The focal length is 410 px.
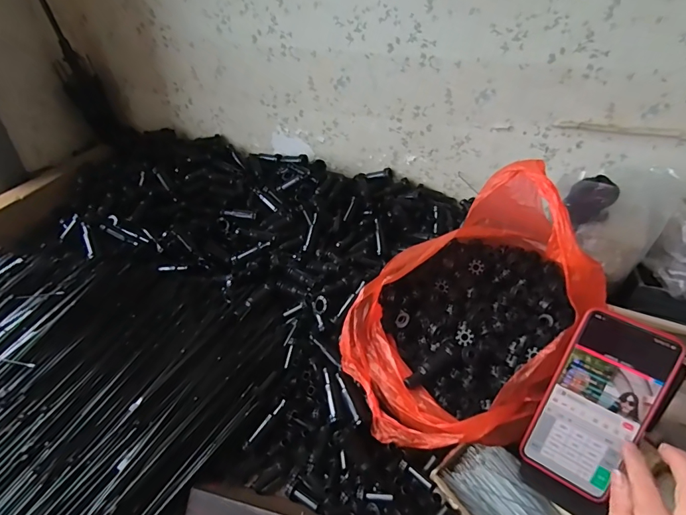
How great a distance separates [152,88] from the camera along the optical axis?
0.797 m

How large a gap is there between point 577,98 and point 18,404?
0.806 m

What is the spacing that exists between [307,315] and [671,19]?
0.582 metres

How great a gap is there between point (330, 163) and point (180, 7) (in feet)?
1.162

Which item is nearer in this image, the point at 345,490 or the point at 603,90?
the point at 345,490

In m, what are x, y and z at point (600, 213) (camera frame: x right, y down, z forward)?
(0.341, -0.059, 0.543)

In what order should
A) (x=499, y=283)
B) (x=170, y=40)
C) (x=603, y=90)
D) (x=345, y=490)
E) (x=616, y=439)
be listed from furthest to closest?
(x=170, y=40) > (x=603, y=90) > (x=499, y=283) > (x=345, y=490) > (x=616, y=439)

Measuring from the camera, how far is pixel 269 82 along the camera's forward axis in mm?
694

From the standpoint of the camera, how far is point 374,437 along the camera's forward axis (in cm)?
43.9

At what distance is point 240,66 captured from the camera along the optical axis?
700mm

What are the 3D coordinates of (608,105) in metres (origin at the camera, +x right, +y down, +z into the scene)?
(0.371, -0.212, 0.569)

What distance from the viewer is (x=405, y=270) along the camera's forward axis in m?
0.488

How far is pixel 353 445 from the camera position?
433mm

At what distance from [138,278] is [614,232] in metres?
0.674

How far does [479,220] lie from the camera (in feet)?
1.582

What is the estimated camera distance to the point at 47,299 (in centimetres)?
54.4

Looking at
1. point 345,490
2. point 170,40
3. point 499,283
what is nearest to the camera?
point 345,490

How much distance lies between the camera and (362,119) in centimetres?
68.7

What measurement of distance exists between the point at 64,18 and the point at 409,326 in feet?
2.654

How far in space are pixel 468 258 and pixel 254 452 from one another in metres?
0.344

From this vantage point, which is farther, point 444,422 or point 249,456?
point 249,456

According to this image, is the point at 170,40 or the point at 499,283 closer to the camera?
the point at 499,283

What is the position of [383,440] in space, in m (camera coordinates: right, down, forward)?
(0.043, 0.195, 0.435)
